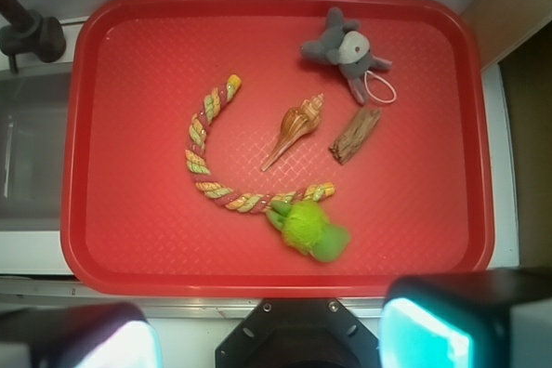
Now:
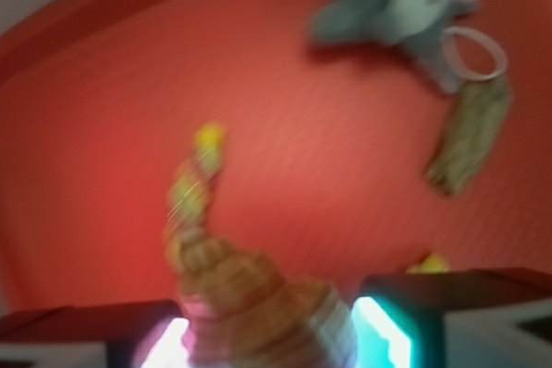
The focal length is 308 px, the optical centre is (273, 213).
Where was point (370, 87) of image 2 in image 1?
[323, 89]
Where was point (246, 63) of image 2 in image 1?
[265, 56]
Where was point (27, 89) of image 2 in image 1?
[143, 25]
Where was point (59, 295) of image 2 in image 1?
[102, 141]
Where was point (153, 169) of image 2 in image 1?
[195, 89]
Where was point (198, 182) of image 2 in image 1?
[218, 100]
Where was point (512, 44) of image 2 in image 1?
[405, 93]
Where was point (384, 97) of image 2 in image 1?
[328, 96]
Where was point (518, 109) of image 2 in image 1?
[398, 126]
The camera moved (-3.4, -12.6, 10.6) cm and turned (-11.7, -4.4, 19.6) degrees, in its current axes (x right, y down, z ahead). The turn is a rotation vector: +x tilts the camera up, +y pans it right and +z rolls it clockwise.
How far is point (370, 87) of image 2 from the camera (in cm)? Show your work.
Same point in image 1: (323, 89)
Lens distortion: small
Without the rotation = (323, 89) rotated by (11.7, 4.4, -19.6) degrees = (292, -8)
Parallax in y = -8 - 87 = -95 px
Pixels from centre = -8 - 213 = -221 px
Depth = (focal length * move down - pixels from centre * move ahead) / parallax = (308 * (-12.6) - (-221) * 10.6) / (-95) = (-3880.8 - (-2342.6)) / (-95) = -1538.2 / (-95) = 16.2 cm
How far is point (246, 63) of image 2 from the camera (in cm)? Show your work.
Same point in image 1: (265, 56)
Lens distortion: small
Without the rotation = (265, 56) rotated by (11.7, 4.4, -19.6) degrees = (218, -21)
Parallax in y = -21 - 63 = -84 px
Pixels from centre = -21 - 213 = -234 px
Depth = (focal length * move down - pixels from centre * move ahead) / parallax = (308 * (-12.6) - (-234) * 10.6) / (-84) = (-3880.8 - (-2480.4)) / (-84) = -1400.4 / (-84) = 16.7 cm
